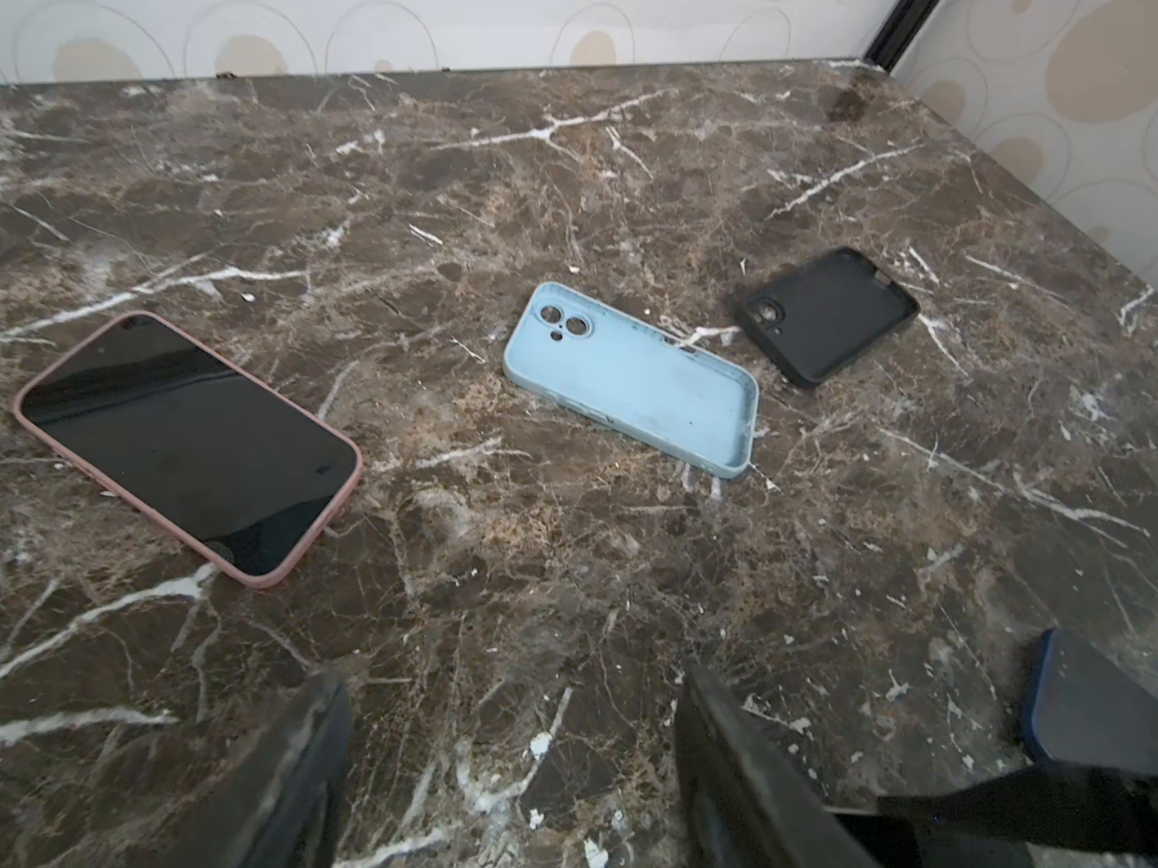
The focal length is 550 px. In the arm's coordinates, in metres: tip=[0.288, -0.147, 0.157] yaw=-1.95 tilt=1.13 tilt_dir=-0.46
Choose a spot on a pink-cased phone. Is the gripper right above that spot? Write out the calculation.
Pink-cased phone: at (274, 575)
Going straight down, the gripper lands at: (442, 781)
Offset right in the image ~ -0.076 m
Offset up in the image ~ 0.067 m
Image right, in the arm's axes = (cos(yaw), sin(yaw)) = (cos(-1.95), sin(-1.95)) = (-0.370, -0.929)
Image up, in the arm's axes = (-sin(yaw), cos(yaw)) = (0.929, -0.370)
Move = offset right * image right + offset up * image up = -0.076 * (-0.370, -0.929) + 0.067 * (0.929, -0.370) = (0.090, 0.046) m
Goal = tip + move = (0.288, -0.147) + (0.090, 0.046) = (0.378, -0.101) m
Length of the move = sqrt(0.090**2 + 0.046**2) = 0.101 m
Lined up (within 0.02 m)? 0.101 >= 0.02, so no
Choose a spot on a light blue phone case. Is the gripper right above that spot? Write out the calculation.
Light blue phone case: at (596, 360)
Going straight down, the gripper lands at: (442, 781)
Offset right in the image ~ 0.080 m
Offset up in the image ~ 0.199 m
Image right, in the arm's axes = (cos(yaw), sin(yaw)) = (cos(-1.95), sin(-1.95)) = (-0.370, -0.929)
Image up, in the arm's axes = (-sin(yaw), cos(yaw)) = (0.929, -0.370)
Move = offset right * image right + offset up * image up = 0.080 * (-0.370, -0.929) + 0.199 * (0.929, -0.370) = (0.155, -0.148) m
Goal = tip + move = (0.288, -0.147) + (0.155, -0.148) = (0.443, -0.295) m
Length of the move = sqrt(0.155**2 + (-0.148)**2) = 0.214 m
Lined up (within 0.02 m)? 0.214 >= 0.02, so no
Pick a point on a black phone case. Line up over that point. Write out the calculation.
Black phone case: at (830, 306)
Going straight down, the gripper lands at: (442, 781)
Offset right in the image ~ 0.263 m
Offset up in the image ~ 0.267 m
Image right, in the arm's axes = (cos(yaw), sin(yaw)) = (cos(-1.95), sin(-1.95)) = (-0.370, -0.929)
Image up, in the arm's axes = (-sin(yaw), cos(yaw)) = (0.929, -0.370)
Move = offset right * image right + offset up * image up = 0.263 * (-0.370, -0.929) + 0.267 * (0.929, -0.370) = (0.151, -0.343) m
Goal = tip + move = (0.288, -0.147) + (0.151, -0.343) = (0.439, -0.490) m
Length of the move = sqrt(0.151**2 + (-0.343)**2) = 0.375 m
Lined up already (within 0.02 m)? 0.375 >= 0.02, so no
